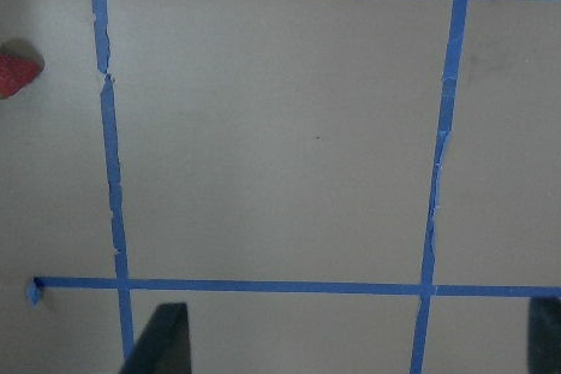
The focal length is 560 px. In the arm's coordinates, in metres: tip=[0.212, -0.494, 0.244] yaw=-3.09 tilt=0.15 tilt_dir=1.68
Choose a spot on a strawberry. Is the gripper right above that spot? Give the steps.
Strawberry: pixel (3, 75)
Where the gripper would land: (329, 105)
Gap right in the picture: about -0.214 m
Gap up in the picture: about 0.034 m
Picture right, in the arm's axes = (cos(yaw), sin(yaw)) = (cos(-3.09), sin(-3.09)) = (-0.999, -0.052)
Picture up, in the arm's axes = (-sin(yaw), cos(yaw)) = (0.052, -0.999)
Move = gap right * picture right + gap up * picture up = -0.214 * (-0.999, -0.052) + 0.034 * (0.052, -0.999) = (0.216, -0.023) m
New position = tip + move = (0.212, -0.494) + (0.216, -0.023) = (0.428, -0.517) m
Length of the move = sqrt(0.216^2 + (-0.023)^2) = 0.217 m
Lined up (within 0.02 m)? 0.217 >= 0.02, so no
